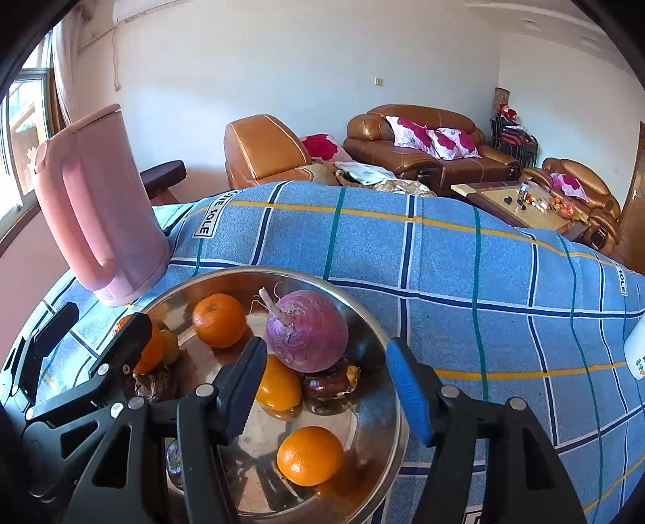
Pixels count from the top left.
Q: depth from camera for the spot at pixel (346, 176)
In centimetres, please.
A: Roughly 123 cm
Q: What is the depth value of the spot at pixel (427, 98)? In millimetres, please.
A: Roughly 2231 mm
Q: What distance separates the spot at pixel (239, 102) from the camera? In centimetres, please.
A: Roughly 166 cm
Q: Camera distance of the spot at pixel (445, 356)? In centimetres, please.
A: Roughly 18 cm
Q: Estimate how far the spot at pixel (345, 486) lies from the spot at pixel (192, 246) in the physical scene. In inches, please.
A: Roughly 11 in
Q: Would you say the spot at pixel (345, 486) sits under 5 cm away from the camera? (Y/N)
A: N
